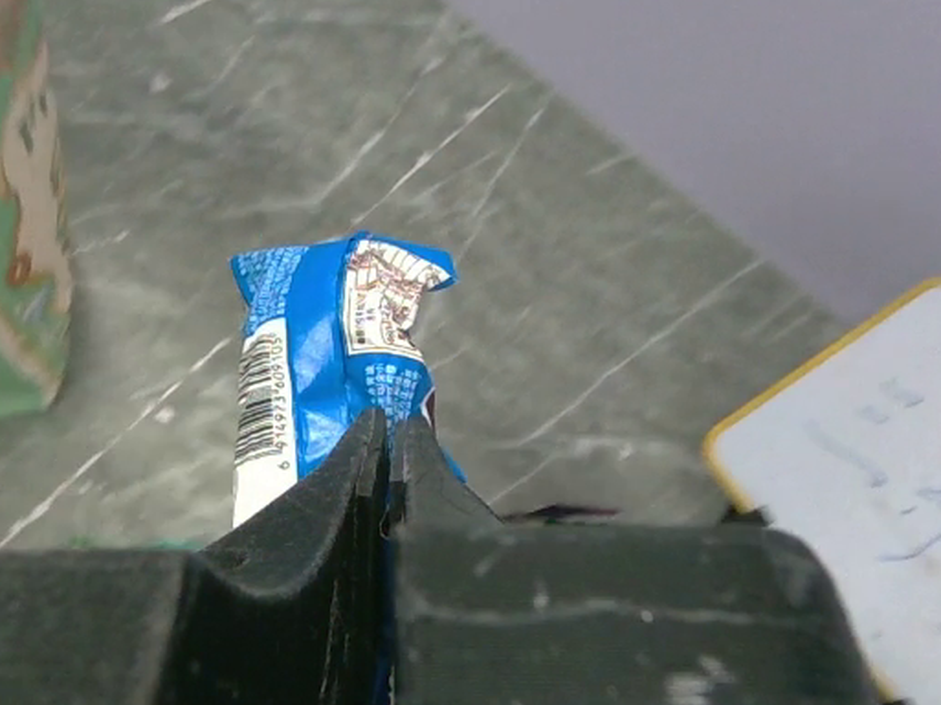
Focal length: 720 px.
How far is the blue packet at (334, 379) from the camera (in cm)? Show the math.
True size: about 4.2 cm
Edges: (240, 380), (430, 379)
Apparent size = sqrt((430 - 240)^2 + (380 - 379)^2) = 190 px
Depth = focal length * true size / apparent size = 720 * 4.2 / 190 = 15.9 cm
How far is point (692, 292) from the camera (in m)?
0.602
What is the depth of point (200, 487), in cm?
42.7
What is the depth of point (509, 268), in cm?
55.8
